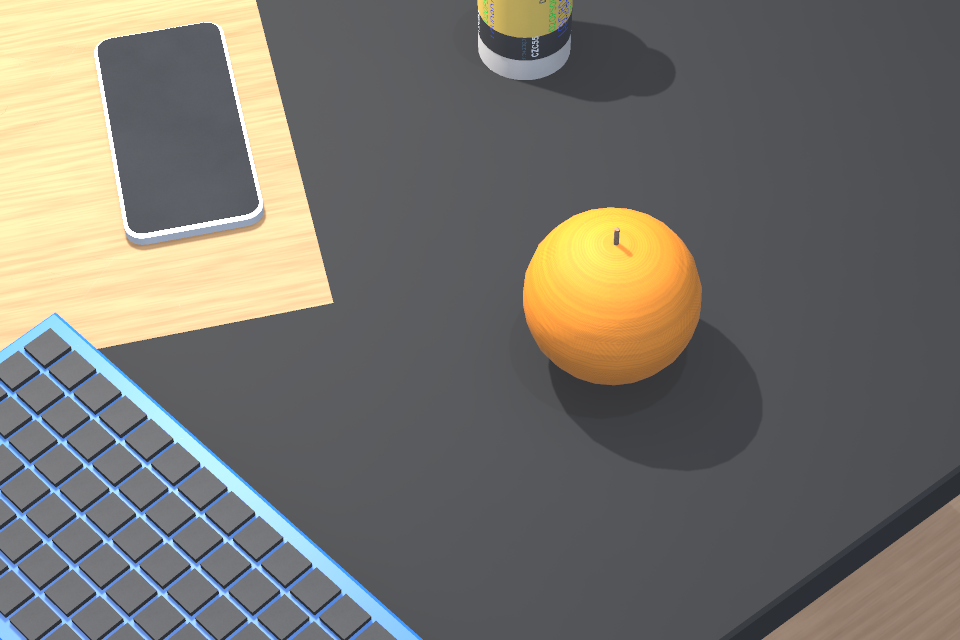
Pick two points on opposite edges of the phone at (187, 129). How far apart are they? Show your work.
True size ≈ 7.1 cm
Opposite edges: (110, 144), (243, 120)
Size in the image = √((243 − 110)² + (144 − 120)²) = 135 px
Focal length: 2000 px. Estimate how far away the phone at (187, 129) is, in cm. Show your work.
Distance = focal length × true size ÷ size in the image = 2000 × 7.1 ÷ 135 = 105.2 cm
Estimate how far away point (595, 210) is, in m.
0.938
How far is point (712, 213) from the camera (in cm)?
102.7
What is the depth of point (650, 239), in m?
0.918
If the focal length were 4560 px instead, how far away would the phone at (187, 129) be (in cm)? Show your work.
Distance = focal length × true size ÷ size in the image = 4560 × 7.1 ÷ 135 = 239.8 cm
